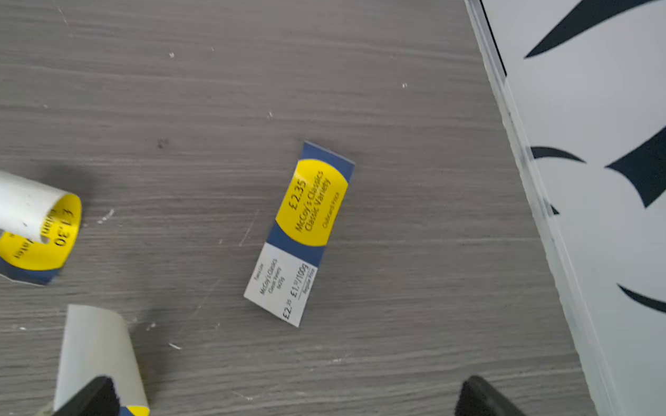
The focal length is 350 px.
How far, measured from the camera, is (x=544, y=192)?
393mm

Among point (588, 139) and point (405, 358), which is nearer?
point (405, 358)

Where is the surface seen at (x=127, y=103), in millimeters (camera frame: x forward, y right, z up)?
(243, -152, 72)

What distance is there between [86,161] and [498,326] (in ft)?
0.985

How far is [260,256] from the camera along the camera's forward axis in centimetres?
23.2

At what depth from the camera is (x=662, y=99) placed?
0.314 metres

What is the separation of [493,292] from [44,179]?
315 mm

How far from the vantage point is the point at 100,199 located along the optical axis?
0.707ft

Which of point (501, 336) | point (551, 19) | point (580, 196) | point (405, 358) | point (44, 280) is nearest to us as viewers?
point (44, 280)

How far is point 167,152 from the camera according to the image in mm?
239

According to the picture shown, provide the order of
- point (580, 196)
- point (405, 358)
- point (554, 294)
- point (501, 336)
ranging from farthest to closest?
point (580, 196)
point (554, 294)
point (501, 336)
point (405, 358)

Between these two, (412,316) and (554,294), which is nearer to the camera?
(412,316)

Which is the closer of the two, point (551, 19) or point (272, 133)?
point (272, 133)

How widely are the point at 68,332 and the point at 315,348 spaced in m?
0.132

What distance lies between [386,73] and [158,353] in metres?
0.272

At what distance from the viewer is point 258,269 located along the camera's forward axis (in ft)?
0.746

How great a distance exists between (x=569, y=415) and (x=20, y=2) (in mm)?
485

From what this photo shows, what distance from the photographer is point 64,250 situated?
200mm

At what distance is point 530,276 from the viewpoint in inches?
11.23

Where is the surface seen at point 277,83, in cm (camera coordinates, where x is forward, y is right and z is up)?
(28.6, -4.8, 9.7)

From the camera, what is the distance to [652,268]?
325 mm

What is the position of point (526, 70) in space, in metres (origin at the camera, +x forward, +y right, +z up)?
(0.423, 0.215, 0.146)
